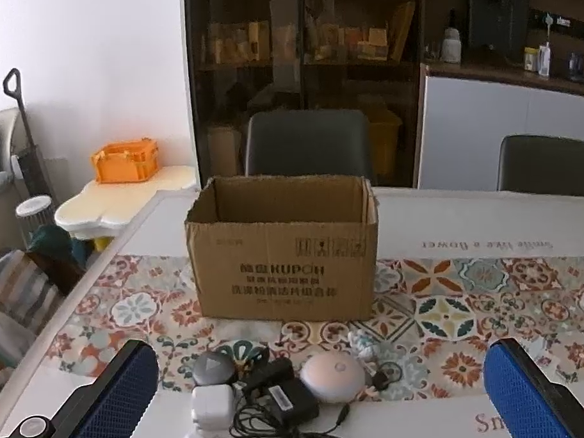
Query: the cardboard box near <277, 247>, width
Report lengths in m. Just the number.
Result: 0.227
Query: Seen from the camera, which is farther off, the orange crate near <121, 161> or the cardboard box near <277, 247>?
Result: orange crate
